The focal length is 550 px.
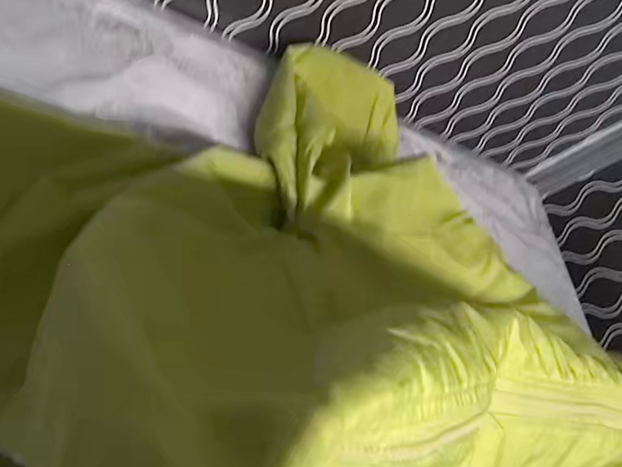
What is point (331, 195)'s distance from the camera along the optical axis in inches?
18.79

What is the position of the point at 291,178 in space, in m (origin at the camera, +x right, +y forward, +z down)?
(-0.019, 0.468, -0.045)

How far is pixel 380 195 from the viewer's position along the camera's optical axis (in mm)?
509

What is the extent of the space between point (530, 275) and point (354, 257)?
45.0cm

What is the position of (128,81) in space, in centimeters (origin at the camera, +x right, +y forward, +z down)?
(-15.2, 43.4, -11.8)

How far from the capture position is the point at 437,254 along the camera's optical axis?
0.511 meters

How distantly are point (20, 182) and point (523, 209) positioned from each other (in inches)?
29.19

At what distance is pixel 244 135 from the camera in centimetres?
50.6

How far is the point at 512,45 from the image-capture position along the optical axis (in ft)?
2.265

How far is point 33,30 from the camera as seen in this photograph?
387 millimetres

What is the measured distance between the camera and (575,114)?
0.846 metres

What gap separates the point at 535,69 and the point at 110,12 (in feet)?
1.793

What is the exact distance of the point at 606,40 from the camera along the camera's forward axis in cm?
71.6

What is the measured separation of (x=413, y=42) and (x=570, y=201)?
1.529ft

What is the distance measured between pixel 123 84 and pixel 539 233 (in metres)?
0.681

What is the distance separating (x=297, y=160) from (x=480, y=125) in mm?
426

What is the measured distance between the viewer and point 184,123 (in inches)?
18.06

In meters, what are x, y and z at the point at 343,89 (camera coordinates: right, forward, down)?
(0.032, 0.591, -0.146)
